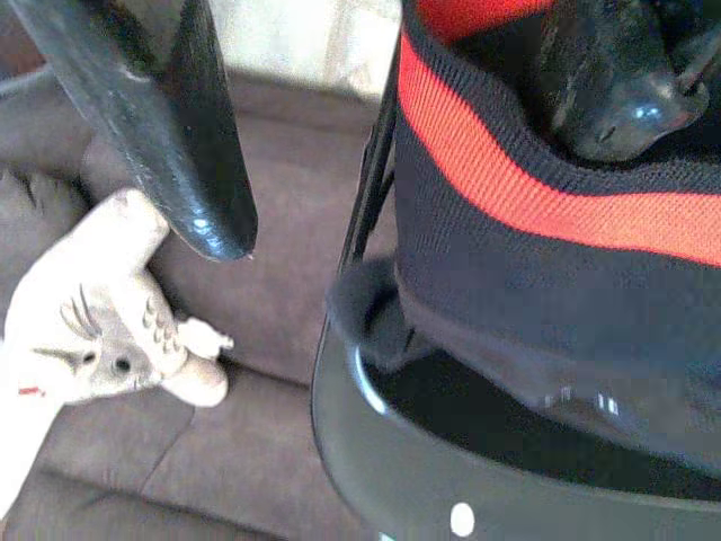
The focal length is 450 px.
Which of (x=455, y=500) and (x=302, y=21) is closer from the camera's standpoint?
(x=455, y=500)

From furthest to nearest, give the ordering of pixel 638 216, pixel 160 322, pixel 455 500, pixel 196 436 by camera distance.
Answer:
pixel 196 436, pixel 160 322, pixel 455 500, pixel 638 216

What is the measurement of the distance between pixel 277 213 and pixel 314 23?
410 millimetres

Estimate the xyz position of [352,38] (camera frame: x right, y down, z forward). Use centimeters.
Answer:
(-1.7, -41.7, 78.5)

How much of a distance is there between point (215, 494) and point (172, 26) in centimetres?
94.6

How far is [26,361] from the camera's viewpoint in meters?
0.62

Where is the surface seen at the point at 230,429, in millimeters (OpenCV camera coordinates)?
(-258, 302, 879)

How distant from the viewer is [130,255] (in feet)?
1.95

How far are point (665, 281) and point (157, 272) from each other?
71.7 centimetres

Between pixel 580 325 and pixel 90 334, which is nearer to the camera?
pixel 580 325

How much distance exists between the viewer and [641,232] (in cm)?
6.5

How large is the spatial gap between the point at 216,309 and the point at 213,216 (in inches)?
26.94

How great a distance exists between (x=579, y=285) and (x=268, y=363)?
0.81 metres

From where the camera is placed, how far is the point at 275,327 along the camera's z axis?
2.379 feet

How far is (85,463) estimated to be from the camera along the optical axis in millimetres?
861

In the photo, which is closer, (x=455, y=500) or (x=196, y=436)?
(x=455, y=500)

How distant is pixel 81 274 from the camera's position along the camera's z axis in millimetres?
598

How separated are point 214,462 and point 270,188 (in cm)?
57.8

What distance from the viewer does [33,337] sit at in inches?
23.99

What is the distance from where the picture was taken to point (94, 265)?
1.949 feet

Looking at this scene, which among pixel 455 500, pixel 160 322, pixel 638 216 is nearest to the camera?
pixel 638 216

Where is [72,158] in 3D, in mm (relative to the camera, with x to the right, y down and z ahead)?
(-411, -168, 634)

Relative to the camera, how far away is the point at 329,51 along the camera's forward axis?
80.7 centimetres
